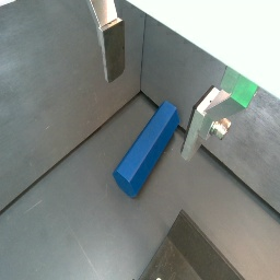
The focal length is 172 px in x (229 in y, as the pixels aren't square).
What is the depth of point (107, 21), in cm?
13.4
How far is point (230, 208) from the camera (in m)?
0.287
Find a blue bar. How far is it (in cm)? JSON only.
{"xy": [146, 149], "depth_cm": 28.7}
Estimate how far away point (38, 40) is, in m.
0.294
